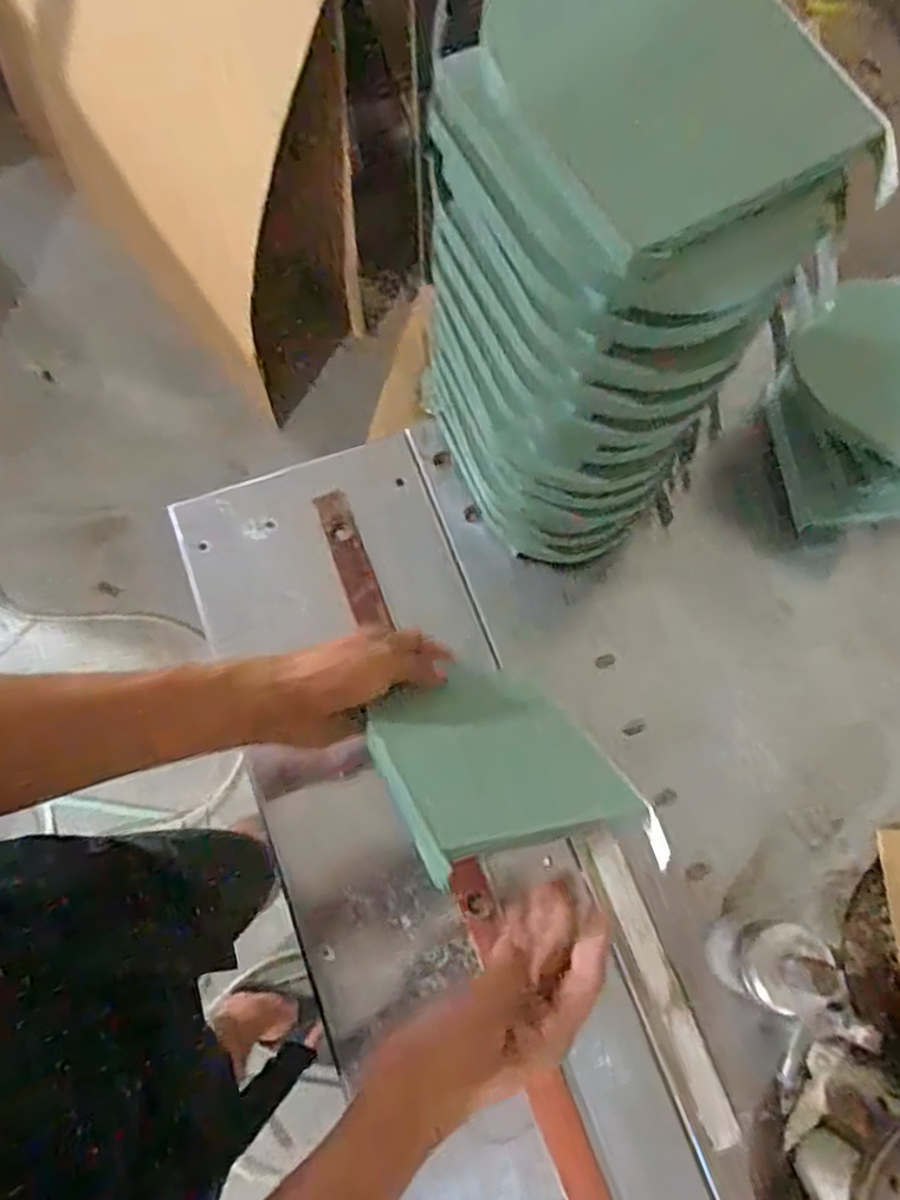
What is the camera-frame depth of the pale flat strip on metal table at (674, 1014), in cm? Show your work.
Opposite edges: (599, 839), (730, 1149)
Real size across the view ≈ 24.8 cm
Size in the image = √((730 - 599)² + (1149 - 839)²) = 337 px
Focal length ≈ 740 px
Distance from the camera = focal length · real size / size in the image = 740 · 24.8 / 337 = 54.5 cm
